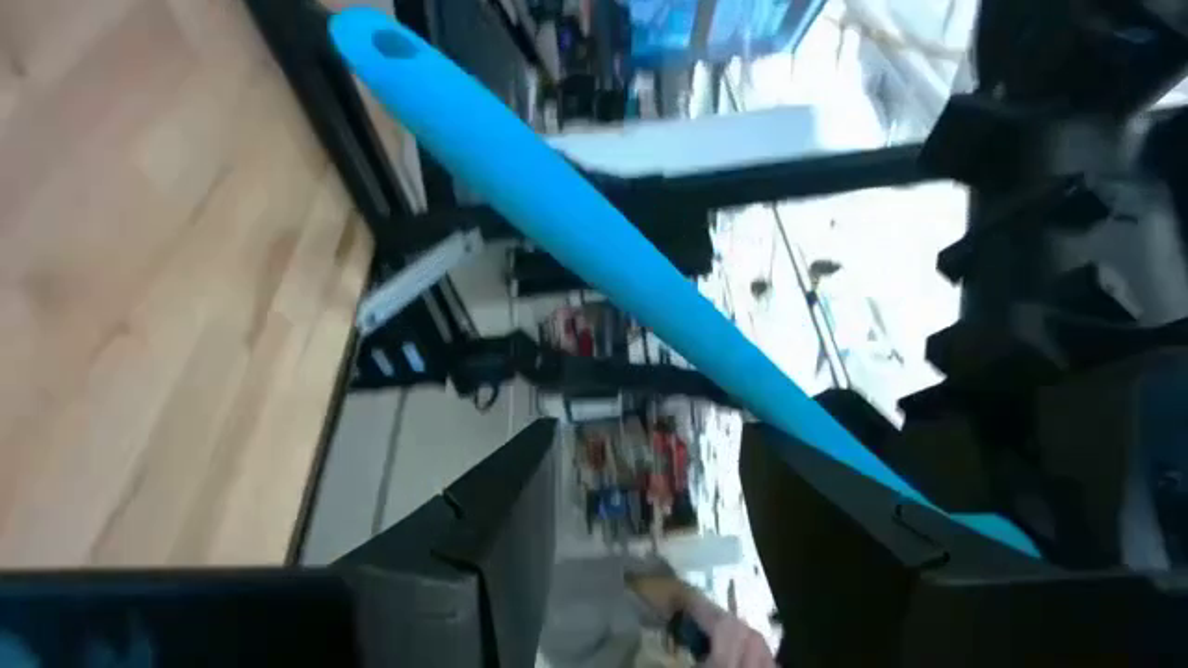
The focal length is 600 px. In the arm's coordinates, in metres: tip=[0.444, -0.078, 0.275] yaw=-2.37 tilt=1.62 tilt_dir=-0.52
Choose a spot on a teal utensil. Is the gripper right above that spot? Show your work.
Teal utensil: at (613, 260)
Where the gripper would land: left of the image
Offset right in the image ≈ -0.033 m (measured parallel to the ground, though from here the point appears right of the landing spot)
Offset up in the image ≈ -0.018 m
Image right, in the arm's axes = (cos(yaw), sin(yaw)) = (cos(-2.37), sin(-2.37)) = (-0.717, -0.697)
Image up, in the arm's axes = (-sin(yaw), cos(yaw)) = (0.697, -0.717)
Move = offset right × image right + offset up × image up = -0.033 × (-0.717, -0.697) + (-0.018) × (0.697, -0.717) = (0.011, 0.036) m
Goal = tip + move = (0.444, -0.078) + (0.011, 0.036) = (0.455, -0.042) m
Distance to move = √(0.011² + 0.036²) = 0.038 m
Lined up (within 0.02 m)? 0.038 ≥ 0.02, so no
